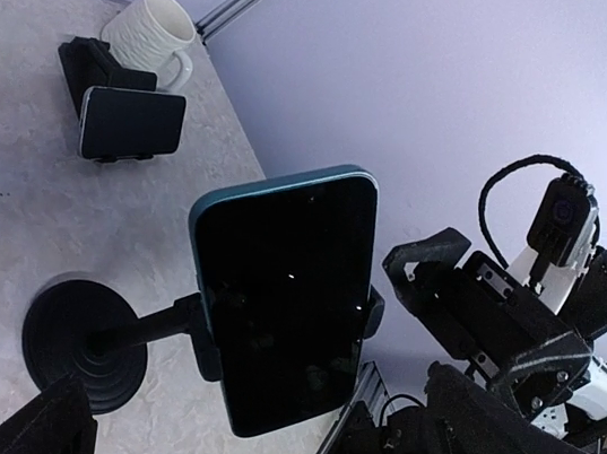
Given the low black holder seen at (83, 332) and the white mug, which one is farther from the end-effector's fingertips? The white mug.
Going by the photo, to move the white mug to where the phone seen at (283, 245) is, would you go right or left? Right.
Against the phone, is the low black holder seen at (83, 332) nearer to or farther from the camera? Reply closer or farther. Farther.
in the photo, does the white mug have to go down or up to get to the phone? Down.
